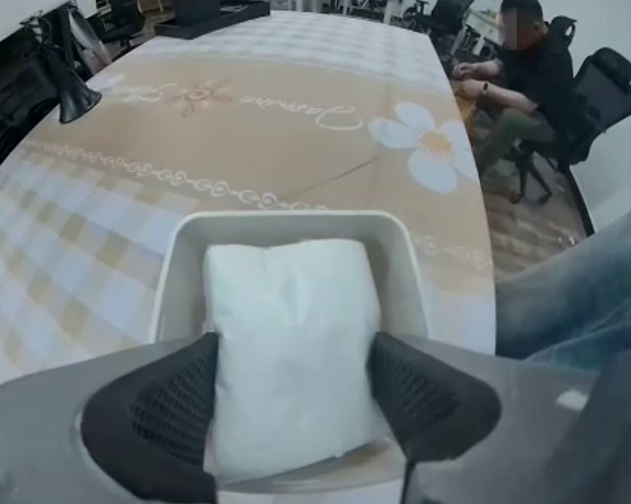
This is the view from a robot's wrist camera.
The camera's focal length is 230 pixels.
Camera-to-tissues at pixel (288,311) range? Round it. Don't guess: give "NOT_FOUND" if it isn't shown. ~10 centimeters
